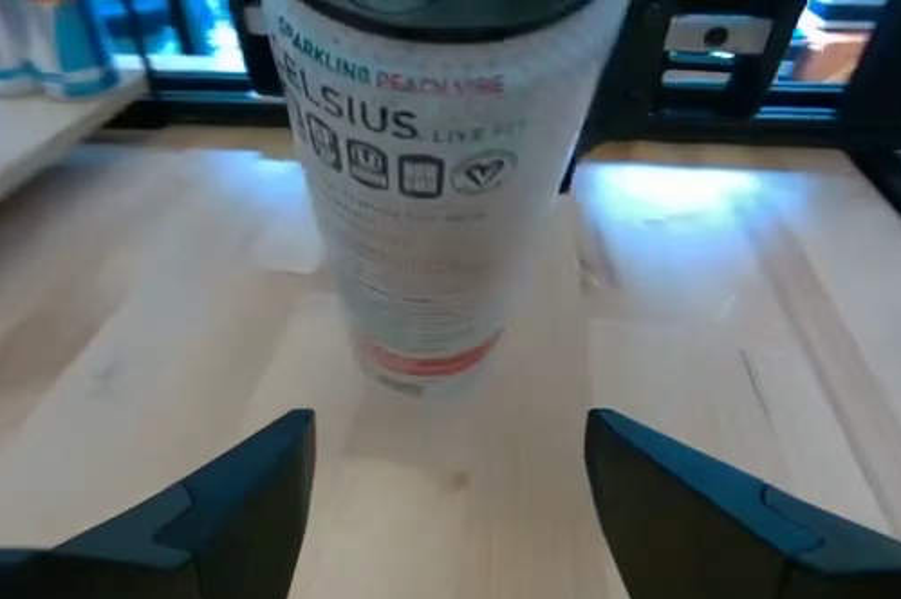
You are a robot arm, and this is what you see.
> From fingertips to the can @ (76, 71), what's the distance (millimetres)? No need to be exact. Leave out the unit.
408
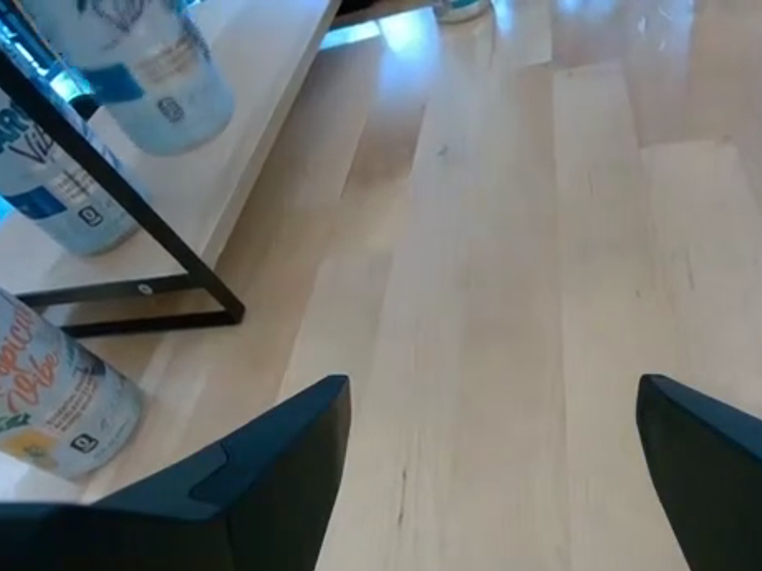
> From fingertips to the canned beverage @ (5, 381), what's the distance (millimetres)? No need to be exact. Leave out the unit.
217
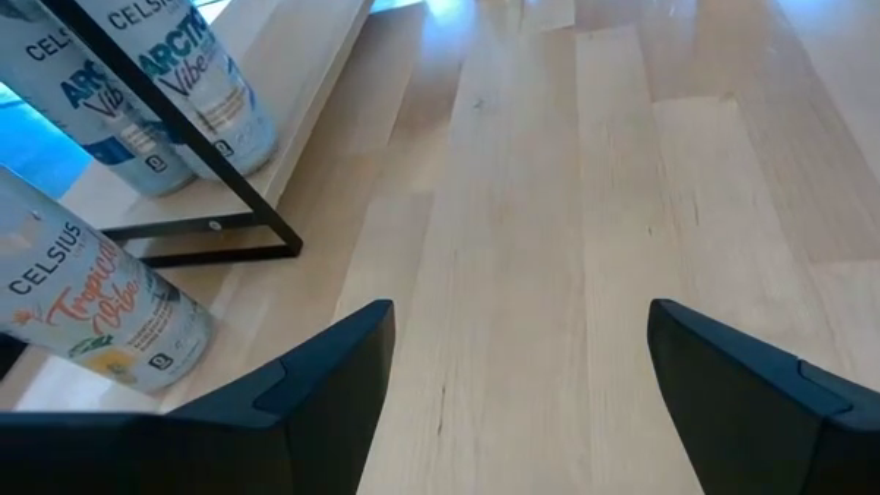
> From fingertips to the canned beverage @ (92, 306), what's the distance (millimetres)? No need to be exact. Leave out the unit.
217
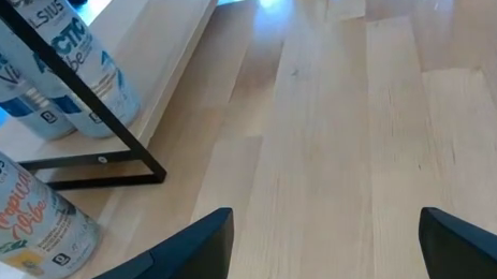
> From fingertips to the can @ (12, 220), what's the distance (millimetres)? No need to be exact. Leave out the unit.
218
